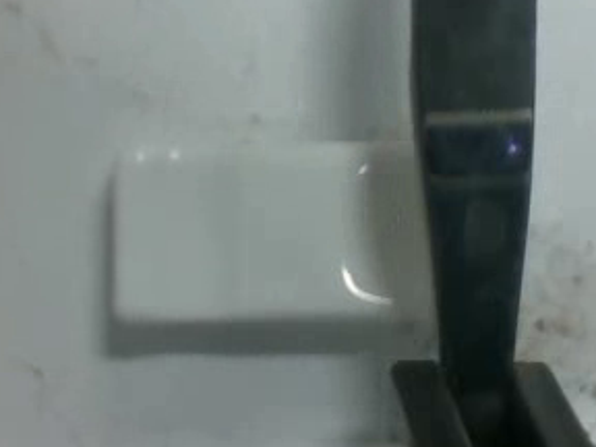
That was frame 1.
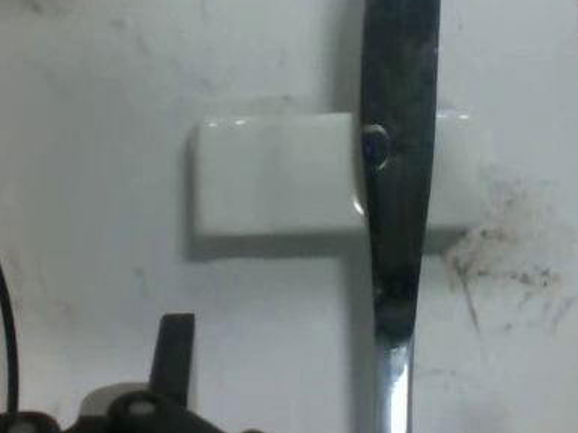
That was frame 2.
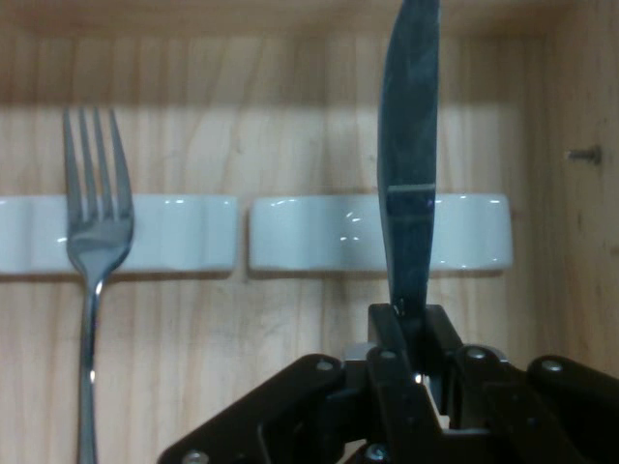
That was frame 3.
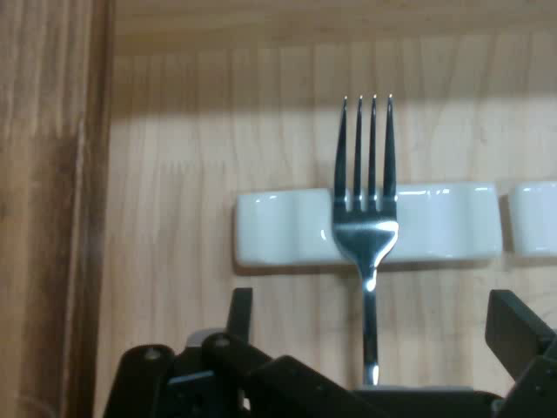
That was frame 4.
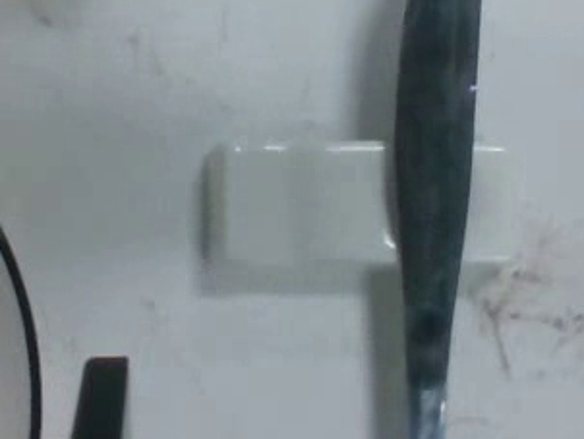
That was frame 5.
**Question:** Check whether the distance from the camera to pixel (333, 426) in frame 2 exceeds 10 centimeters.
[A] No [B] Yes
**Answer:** B

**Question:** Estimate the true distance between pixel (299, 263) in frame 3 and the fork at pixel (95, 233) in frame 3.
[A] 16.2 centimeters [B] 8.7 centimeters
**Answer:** B

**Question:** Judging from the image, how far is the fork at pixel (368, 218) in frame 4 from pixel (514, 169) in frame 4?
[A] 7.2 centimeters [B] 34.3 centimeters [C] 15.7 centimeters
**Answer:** A

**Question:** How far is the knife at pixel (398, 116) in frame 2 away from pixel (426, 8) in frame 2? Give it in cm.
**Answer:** 2.6 centimeters.

